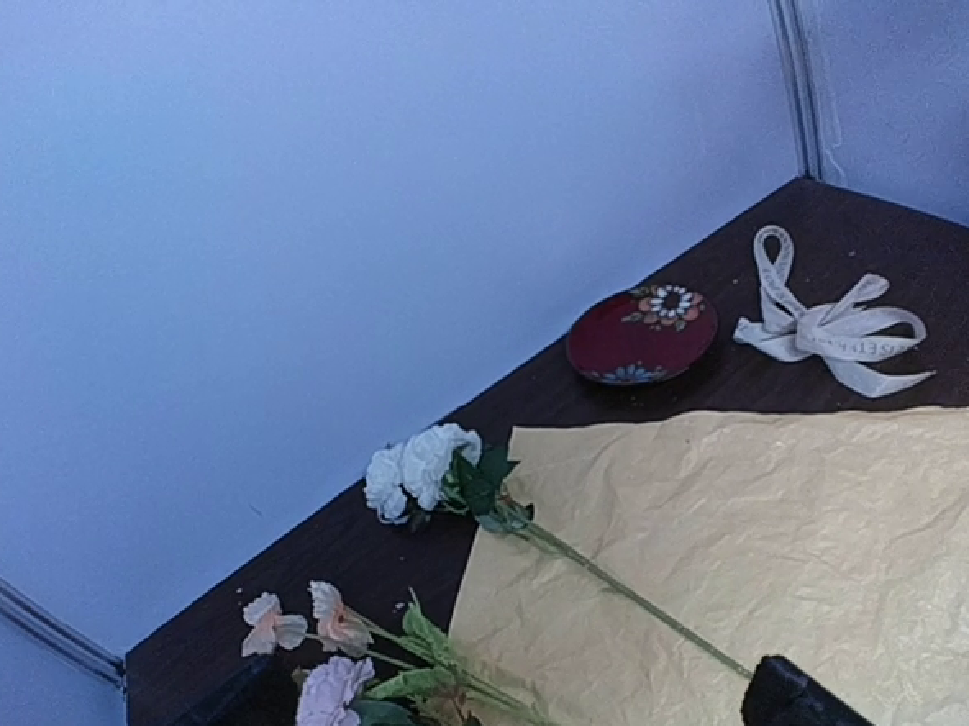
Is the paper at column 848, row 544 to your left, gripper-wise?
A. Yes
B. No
B. No

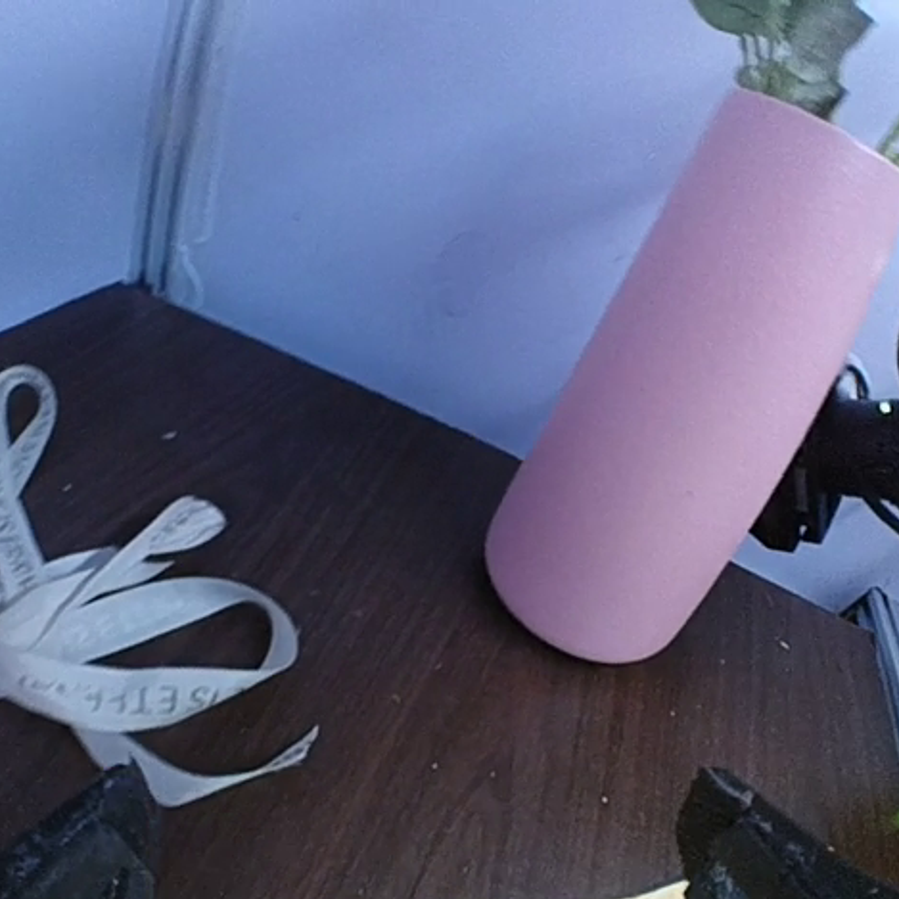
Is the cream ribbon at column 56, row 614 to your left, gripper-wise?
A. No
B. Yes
B. Yes

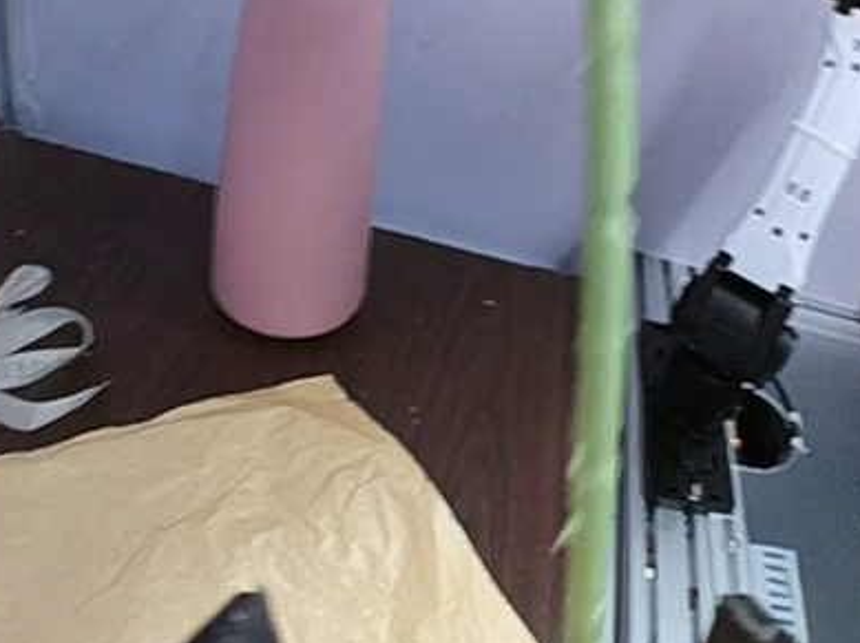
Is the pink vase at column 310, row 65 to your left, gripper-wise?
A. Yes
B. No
A. Yes

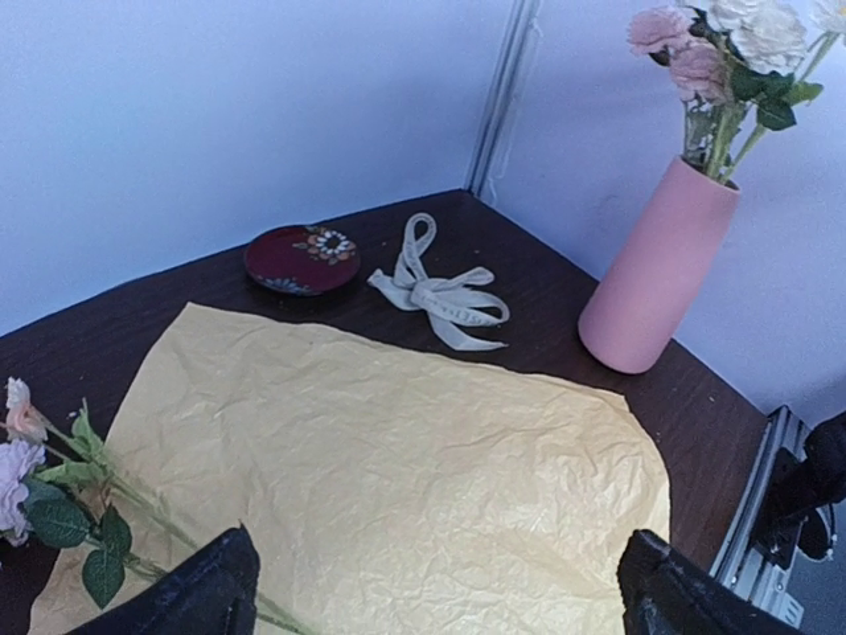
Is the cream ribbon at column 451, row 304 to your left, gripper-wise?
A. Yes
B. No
B. No

